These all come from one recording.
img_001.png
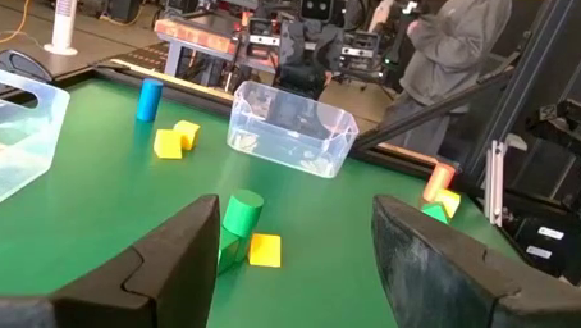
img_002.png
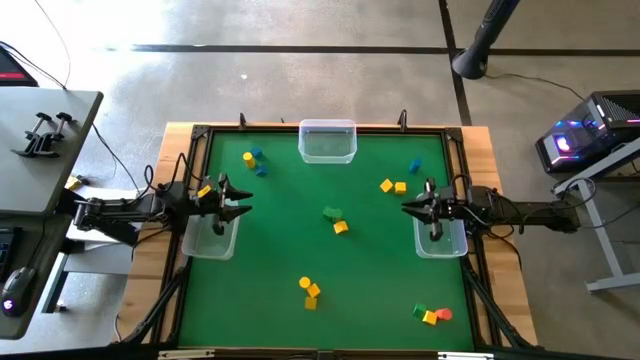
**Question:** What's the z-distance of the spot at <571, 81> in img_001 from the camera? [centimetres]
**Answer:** 263.1 centimeters

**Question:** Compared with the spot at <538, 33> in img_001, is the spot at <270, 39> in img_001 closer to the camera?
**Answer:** yes

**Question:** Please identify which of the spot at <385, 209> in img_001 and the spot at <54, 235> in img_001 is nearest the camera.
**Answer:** the spot at <385, 209> in img_001

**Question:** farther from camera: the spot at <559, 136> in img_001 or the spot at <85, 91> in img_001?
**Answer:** the spot at <559, 136> in img_001

